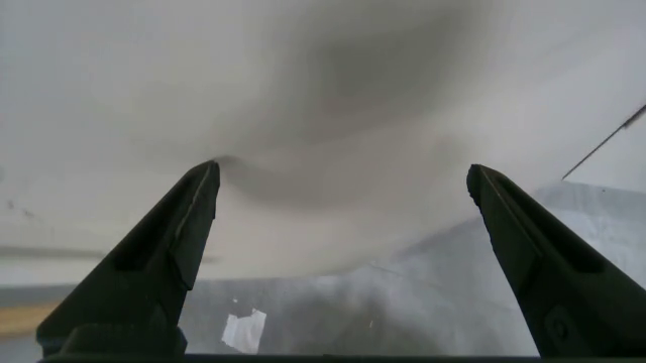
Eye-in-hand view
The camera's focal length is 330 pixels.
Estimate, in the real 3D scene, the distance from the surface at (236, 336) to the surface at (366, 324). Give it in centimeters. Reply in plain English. The distance of the surface at (236, 336) from the surface at (366, 324) is about 33.0 centimetres.
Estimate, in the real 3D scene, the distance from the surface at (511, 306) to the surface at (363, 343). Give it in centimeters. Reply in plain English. The distance of the surface at (511, 306) from the surface at (363, 343) is about 28.6 centimetres.
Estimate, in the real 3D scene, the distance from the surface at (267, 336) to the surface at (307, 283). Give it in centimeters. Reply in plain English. The distance of the surface at (267, 336) from the surface at (307, 283) is about 16.0 centimetres.
